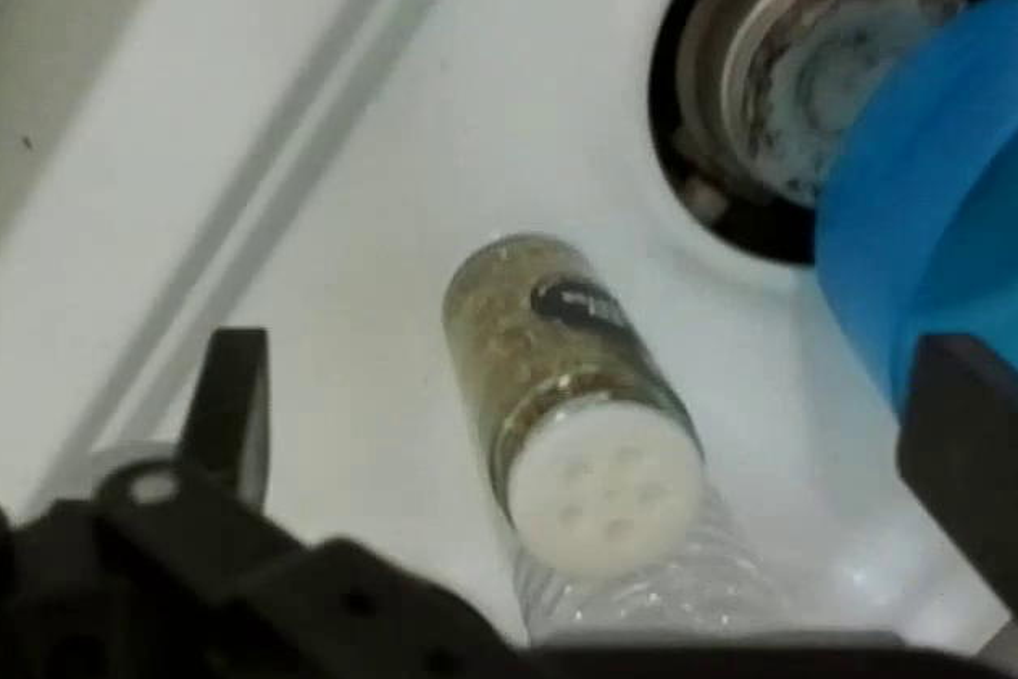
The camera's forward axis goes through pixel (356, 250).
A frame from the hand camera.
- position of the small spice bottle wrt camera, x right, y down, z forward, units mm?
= (41, 32, 214)
